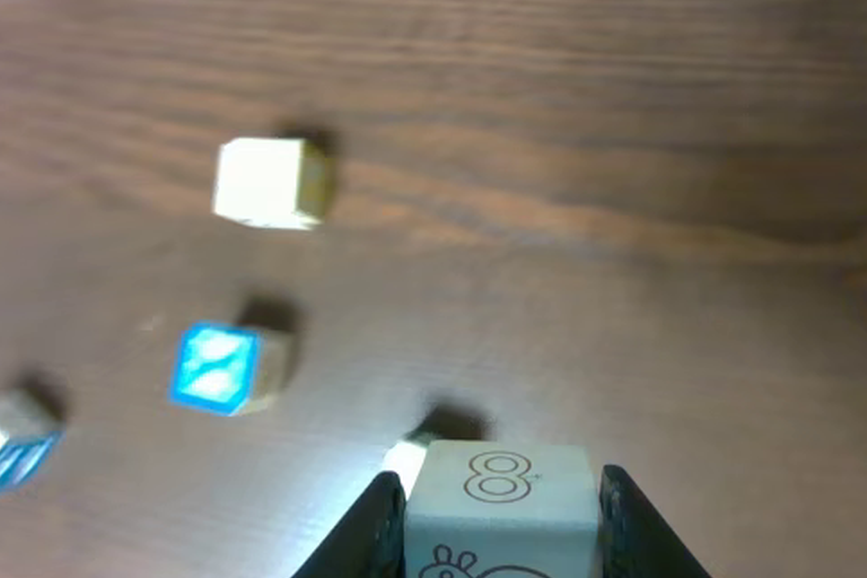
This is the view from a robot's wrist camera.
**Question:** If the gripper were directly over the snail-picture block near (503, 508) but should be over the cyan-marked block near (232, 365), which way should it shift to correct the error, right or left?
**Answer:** left

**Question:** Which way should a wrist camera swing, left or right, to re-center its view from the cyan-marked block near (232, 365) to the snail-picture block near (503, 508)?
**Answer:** right

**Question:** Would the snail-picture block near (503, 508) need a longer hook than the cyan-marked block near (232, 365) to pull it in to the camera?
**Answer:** no

